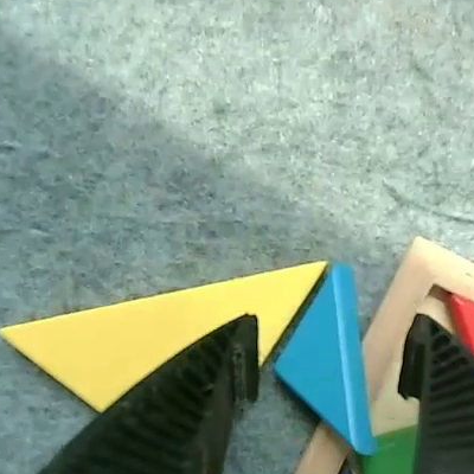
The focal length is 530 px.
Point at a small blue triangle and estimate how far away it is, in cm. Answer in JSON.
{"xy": [327, 354], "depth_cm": 13.7}
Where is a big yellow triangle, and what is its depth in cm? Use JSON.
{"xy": [145, 330], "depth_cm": 14.6}
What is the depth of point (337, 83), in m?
0.16
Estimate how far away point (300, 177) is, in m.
0.15
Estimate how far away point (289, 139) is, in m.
0.16
